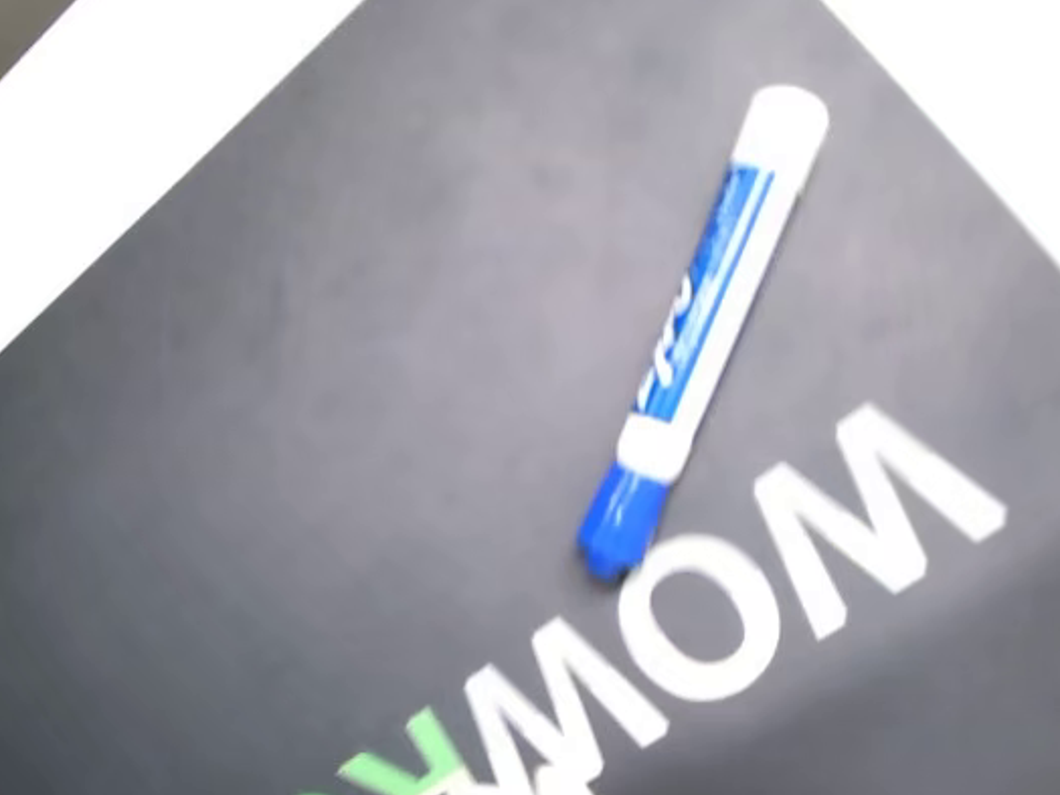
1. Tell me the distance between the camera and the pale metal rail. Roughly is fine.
I can't answer that: there isn't a pale metal rail in the photo.
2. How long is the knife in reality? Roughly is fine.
I can't spot any knife.
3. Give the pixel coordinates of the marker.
<698, 338>
